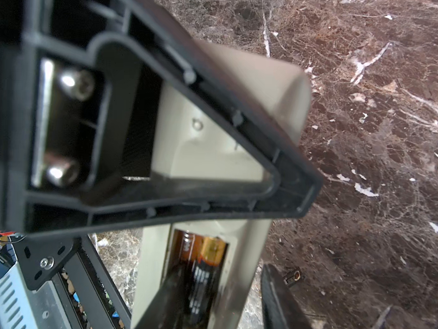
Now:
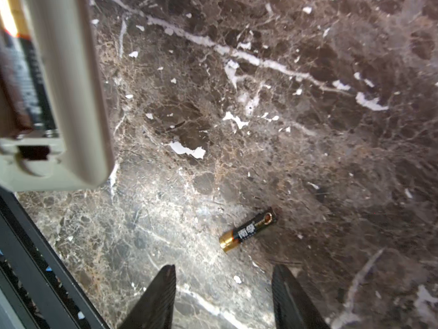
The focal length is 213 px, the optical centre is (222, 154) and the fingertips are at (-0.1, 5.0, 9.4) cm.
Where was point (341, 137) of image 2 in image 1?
[347, 214]
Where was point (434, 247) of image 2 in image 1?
[431, 306]
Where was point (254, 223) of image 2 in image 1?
[286, 279]
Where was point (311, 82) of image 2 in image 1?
[322, 174]
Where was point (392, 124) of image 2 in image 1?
[383, 207]
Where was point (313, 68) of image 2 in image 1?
[322, 165]
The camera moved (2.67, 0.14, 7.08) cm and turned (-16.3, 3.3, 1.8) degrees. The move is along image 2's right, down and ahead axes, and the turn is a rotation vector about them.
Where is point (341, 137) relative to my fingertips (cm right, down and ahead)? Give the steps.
Match in image 1: (347, 214)
Lens distortion: small
Without the rotation = (347, 214) rotated by (16.3, -3.3, -1.8) degrees = (328, 148)
Parallax in x = 328 − 341 = -13 px
Pixels from centre = 328 − 222 = 106 px
Depth = (focal length × move right − pixels from centre × move ahead) / parallax = (213 × 2.67 − 106 × 7.08) / (-13) = (568.71 − 750.48) / (-13) = -181.77 / (-13) = 14.0 cm
Right of the camera = (x − centre x) × depth / focal length = (341 − 222) × 14.0 / 213 = 7.8 cm
Down from the camera = (y − centre y) × depth / focal length = (137 − 154) × 14.0 / 213 = -1.1 cm
From the fingertips = (right, down, depth) − fingertips = (7.8, -1.1, 14.0) − (-0.1, 5.0, 9.4) = (7.9, -6.1, 4.6) cm
Between the fingers? no
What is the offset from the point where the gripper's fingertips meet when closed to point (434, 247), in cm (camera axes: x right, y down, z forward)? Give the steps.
Match in image 1: (431, 306)
Lens distortion: small
Without the rotation = (431, 306) rotated by (16.3, -3.3, -1.8) degrees = (386, 219)
Parallax in x = 386 − 434 = -48 px
Pixels from centre = 386 − 222 = 164 px
Depth = (focal length × move right − pixels from centre × move ahead) / parallax = (213 × 2.67 − 164 × 7.08) / (-48) = (568.71 − 1161.12) / (-48) = -592.41 / (-48) = 12.3 cm
Right of the camera ≈ 12.4 cm
Down from the camera ≈ 5.0 cm
From the fingertips = (right, down, depth) − fingertips = (12.4, 5.0, 12.3) − (-0.1, 5.0, 9.4) = (12.5, 0.0, 2.9) cm
Between the fingers? no
